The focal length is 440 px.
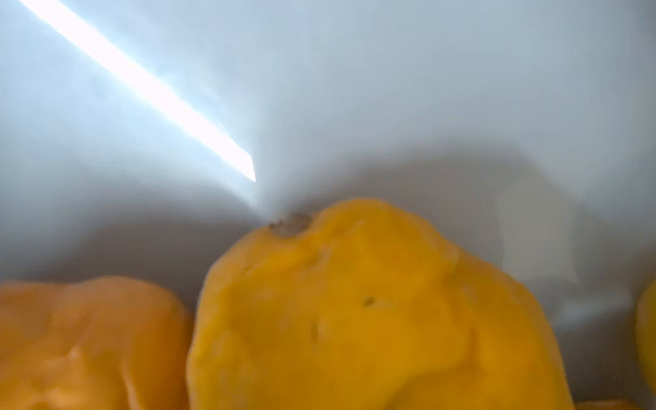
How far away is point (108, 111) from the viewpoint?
0.332 feet

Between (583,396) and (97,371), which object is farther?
(583,396)

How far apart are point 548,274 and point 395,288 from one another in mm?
66

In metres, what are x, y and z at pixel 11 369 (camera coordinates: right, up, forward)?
(-0.048, -0.024, 0.080)

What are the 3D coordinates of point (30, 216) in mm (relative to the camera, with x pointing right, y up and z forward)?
(-65, -3, 113)

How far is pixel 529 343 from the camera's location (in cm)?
6.5

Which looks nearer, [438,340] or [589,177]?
[438,340]

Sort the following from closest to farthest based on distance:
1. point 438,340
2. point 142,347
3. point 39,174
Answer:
point 438,340, point 142,347, point 39,174

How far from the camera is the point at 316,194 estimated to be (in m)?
0.105

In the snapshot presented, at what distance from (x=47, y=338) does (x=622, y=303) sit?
0.434 ft

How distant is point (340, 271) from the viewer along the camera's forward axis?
6.8 cm

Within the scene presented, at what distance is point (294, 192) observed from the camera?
4.16 inches

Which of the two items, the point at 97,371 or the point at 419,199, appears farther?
the point at 419,199

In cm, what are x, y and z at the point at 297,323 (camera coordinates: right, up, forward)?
(-0.4, -1.6, 6.7)

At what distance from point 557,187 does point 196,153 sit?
84 millimetres

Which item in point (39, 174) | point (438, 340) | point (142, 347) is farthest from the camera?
point (39, 174)

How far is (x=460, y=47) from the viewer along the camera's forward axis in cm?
8.8

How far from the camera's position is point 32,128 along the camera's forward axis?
104mm

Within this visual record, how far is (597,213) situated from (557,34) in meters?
0.044

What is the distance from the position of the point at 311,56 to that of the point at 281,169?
0.025 meters

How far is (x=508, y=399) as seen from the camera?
6.1 cm

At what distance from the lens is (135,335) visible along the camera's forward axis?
3.47 inches

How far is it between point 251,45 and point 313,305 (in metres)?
0.052
